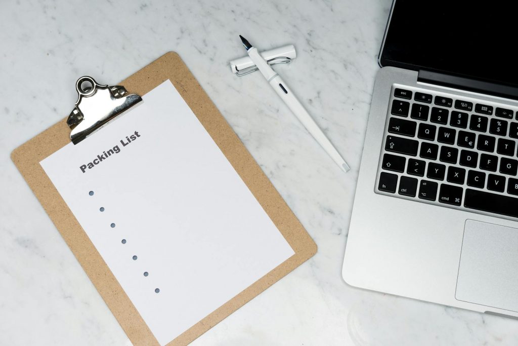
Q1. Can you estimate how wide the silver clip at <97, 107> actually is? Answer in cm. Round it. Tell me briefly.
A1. Around 6 cm, I'd say.

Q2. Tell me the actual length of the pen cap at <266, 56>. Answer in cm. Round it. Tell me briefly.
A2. around 7 cm

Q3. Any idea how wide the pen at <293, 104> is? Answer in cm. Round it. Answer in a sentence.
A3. It's about 1 cm across.

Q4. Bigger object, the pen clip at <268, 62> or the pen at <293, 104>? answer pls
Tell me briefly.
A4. The pen, in real size.

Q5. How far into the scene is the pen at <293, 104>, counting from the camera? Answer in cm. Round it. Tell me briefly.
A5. Around 61 cm.

